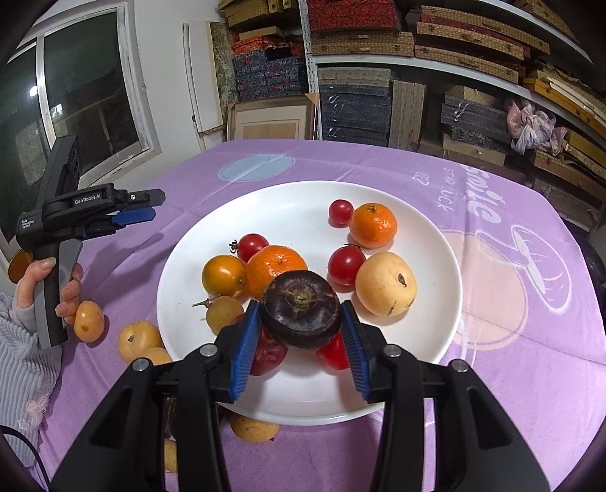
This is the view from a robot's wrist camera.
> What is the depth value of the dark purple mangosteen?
10.7 cm
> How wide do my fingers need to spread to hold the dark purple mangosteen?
4.2 cm
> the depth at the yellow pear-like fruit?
14.7 cm
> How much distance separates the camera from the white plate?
28.1 cm
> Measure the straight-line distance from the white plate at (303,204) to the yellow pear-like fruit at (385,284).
16.3 cm
